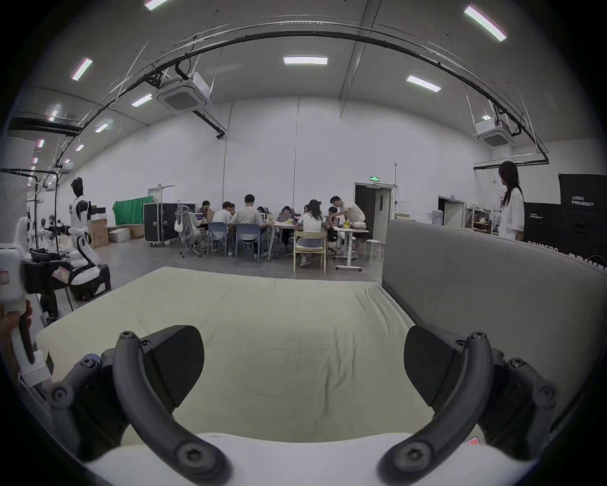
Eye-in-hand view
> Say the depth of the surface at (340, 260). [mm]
3947 millimeters
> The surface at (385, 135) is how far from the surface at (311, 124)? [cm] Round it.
271 centimeters
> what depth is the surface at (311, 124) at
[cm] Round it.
538 centimeters
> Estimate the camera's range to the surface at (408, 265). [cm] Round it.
93 centimeters
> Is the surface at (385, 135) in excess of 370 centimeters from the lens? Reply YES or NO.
YES
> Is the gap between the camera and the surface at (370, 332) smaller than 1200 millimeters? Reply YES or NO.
YES
